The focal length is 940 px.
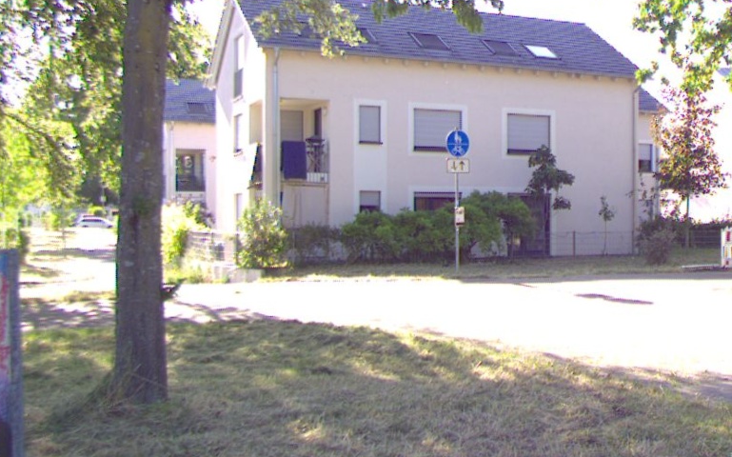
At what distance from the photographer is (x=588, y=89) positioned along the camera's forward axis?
3564cm

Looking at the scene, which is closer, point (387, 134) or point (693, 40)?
point (693, 40)

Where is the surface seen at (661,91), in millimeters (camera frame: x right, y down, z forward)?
(12924, -5778, 40041)

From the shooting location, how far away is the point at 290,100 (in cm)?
3410

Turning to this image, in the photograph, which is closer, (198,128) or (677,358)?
(677,358)

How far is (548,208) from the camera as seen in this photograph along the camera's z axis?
32651 millimetres

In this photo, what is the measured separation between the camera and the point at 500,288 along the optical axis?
17.2m

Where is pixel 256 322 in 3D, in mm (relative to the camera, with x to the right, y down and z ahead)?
(-1258, 1076, 11756)

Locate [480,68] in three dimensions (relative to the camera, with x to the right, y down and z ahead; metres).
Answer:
(4.20, -5.62, 34.23)

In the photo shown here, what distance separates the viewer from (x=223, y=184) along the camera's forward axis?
130 ft

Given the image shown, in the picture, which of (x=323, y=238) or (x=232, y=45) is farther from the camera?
(x=232, y=45)

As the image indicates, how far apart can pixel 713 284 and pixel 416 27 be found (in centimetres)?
2019

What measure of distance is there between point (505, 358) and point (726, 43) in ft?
51.7

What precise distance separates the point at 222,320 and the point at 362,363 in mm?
4022

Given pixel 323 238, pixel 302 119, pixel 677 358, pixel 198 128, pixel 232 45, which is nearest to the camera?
pixel 677 358

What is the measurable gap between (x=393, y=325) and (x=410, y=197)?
21.6 meters

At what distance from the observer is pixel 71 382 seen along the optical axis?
7.38 meters

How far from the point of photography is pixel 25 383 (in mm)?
7390

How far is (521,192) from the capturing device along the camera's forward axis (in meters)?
31.7

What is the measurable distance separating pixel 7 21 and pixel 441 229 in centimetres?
1376

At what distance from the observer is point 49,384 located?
7.38 m

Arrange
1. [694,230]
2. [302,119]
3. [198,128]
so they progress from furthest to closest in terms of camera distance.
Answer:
1. [198,128]
2. [694,230]
3. [302,119]

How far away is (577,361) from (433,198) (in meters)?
25.2
